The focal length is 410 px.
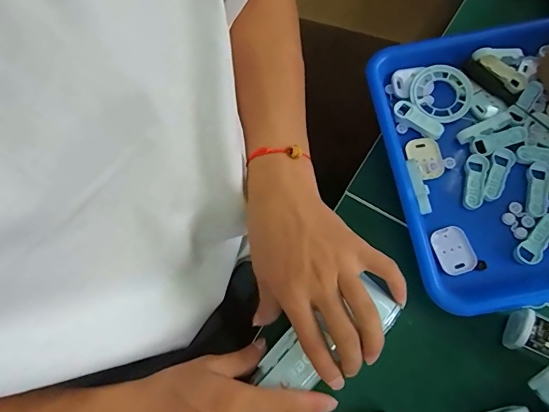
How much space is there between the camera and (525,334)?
295 mm

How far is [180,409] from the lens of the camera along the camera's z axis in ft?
0.904

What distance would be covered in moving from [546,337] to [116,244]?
30.4 cm

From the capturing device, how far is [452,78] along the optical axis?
39.0 centimetres

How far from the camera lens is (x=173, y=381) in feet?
0.932

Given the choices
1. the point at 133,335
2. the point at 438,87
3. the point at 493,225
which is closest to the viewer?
the point at 133,335

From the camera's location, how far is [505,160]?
36.4 centimetres

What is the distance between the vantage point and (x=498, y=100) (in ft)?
1.249

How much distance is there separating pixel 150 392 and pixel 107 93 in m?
0.203

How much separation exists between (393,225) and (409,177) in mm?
46

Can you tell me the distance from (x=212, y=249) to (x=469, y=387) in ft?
0.773

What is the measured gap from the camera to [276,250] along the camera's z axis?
28.1 cm

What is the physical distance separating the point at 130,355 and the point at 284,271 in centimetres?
13.5

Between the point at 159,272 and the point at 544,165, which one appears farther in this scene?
the point at 544,165

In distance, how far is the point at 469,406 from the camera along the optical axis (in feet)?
1.015

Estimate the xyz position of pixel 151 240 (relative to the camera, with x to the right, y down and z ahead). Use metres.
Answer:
(-0.084, 0.024, 0.278)

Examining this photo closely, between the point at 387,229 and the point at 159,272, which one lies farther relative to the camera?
the point at 387,229

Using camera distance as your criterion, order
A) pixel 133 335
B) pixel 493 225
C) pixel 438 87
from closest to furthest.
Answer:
pixel 133 335
pixel 493 225
pixel 438 87

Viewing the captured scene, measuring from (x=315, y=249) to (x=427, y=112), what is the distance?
20.1cm

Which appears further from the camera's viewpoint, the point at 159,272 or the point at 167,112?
the point at 159,272

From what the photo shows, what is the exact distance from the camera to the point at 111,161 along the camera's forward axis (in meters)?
0.215

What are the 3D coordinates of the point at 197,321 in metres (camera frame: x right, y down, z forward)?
(-0.065, 0.097, 0.341)

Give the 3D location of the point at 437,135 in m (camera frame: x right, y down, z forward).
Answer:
(0.150, -0.065, 0.373)
